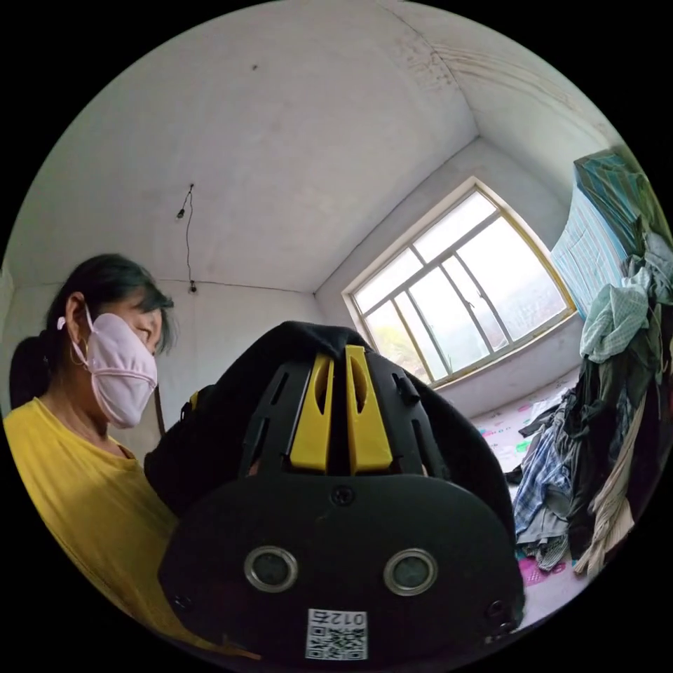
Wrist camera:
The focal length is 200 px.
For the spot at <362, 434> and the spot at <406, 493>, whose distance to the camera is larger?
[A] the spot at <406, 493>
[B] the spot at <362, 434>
B
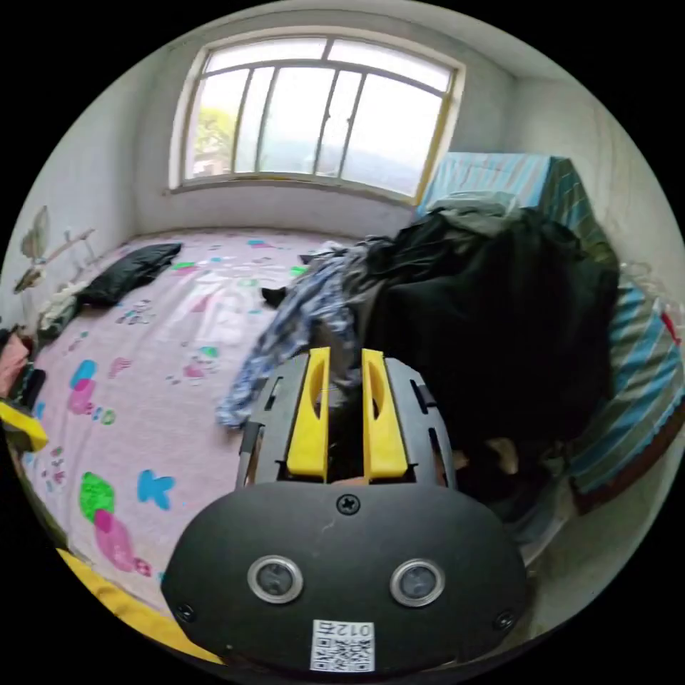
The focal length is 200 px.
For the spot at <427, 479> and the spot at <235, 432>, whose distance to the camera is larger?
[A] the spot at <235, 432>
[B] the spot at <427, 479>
A
